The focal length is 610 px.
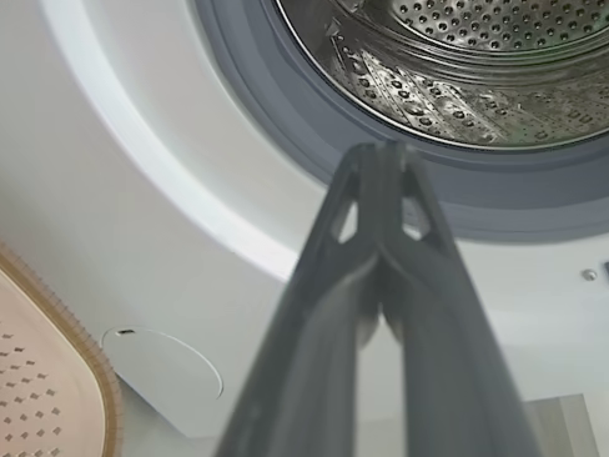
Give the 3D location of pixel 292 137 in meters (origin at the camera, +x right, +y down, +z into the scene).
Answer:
(-0.008, -0.056, 0.386)

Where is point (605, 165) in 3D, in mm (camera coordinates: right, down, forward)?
(190, -38, 368)

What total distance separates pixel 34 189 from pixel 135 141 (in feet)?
0.337

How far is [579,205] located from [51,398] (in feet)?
1.252

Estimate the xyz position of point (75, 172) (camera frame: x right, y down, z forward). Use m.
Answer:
(-0.153, -0.039, 0.438)

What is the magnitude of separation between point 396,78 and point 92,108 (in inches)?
16.11

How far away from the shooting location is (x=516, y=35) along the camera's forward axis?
2.281 ft

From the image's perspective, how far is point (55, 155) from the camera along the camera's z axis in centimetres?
43.3

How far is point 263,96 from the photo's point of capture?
37.2 cm

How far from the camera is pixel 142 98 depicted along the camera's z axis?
0.399 m

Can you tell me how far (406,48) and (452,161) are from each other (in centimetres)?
35.0

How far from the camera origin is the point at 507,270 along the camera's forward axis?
414 mm

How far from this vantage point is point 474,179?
40.9 centimetres

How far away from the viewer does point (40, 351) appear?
462 mm

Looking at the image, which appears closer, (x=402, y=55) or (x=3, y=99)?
(x=3, y=99)

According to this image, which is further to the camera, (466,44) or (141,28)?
(466,44)

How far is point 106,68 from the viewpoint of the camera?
0.387 metres

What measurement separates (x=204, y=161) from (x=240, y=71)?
0.080m

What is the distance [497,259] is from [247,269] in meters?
0.174

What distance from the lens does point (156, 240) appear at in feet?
1.516
